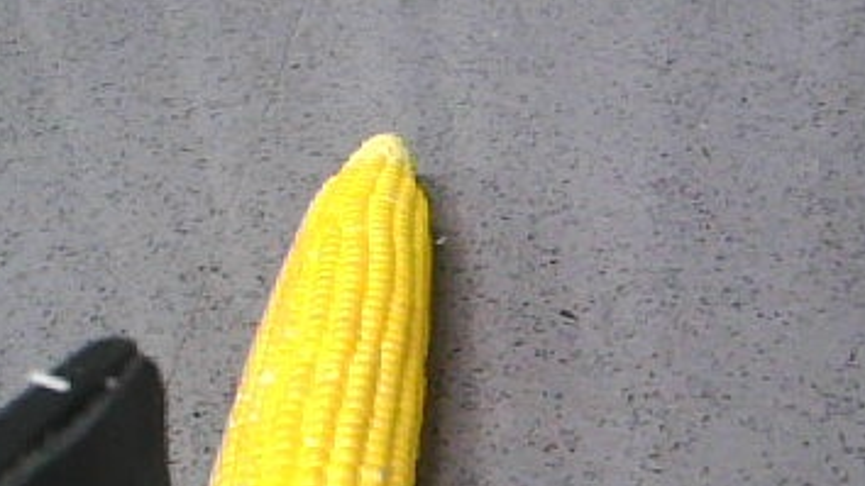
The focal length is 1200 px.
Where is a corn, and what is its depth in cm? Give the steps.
Position in the image: (333, 387)
Endpoints: (241, 371), (424, 408)
Apparent size = √((424 − 241)² + (408 − 371)²) = 187 px
True size ≈ 5.0 cm
Depth = focal length × true size ÷ apparent size = 1200 × 5.0 ÷ 187 = 32.1 cm
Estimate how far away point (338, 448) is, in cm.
29.5
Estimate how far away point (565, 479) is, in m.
0.338
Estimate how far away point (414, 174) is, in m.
0.412
